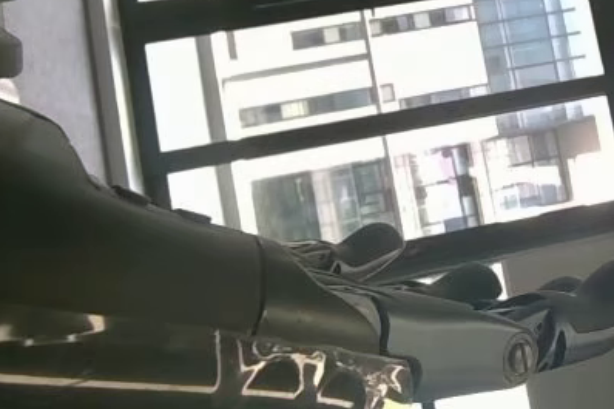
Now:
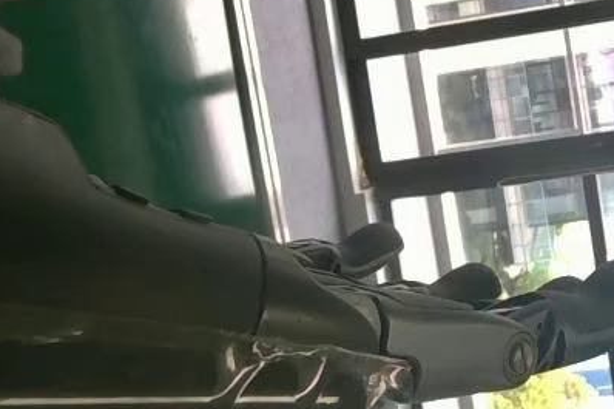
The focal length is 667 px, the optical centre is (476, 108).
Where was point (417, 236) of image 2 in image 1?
hidden
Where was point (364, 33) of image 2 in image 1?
[165, 146]
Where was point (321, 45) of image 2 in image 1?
[114, 162]
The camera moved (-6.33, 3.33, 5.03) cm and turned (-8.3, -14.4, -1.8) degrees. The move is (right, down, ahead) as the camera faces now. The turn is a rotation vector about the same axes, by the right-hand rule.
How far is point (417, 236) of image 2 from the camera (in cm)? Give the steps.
Match in image 1: hidden, so can't triangulate
Depth: about 304.7 cm
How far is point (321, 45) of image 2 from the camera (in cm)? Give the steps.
Match in image 1: (114, 162)
Lens distortion: small
With the camera's turn undone = (114, 162) rotated by (8.3, 14.4, 1.8) degrees = (309, 56)
Shift in x = 309 - 321 = -12 px
Pixels from centre = 309 - 476 = -167 px
Depth = (focal length * move right - pixels from centre * move ahead) / shift = (667 * (-6.33) - (-167) * 5.03) / (-12) = (-4222.11 - (-840.01)) / (-12) = -3382.1 / (-12) = 281.8 cm
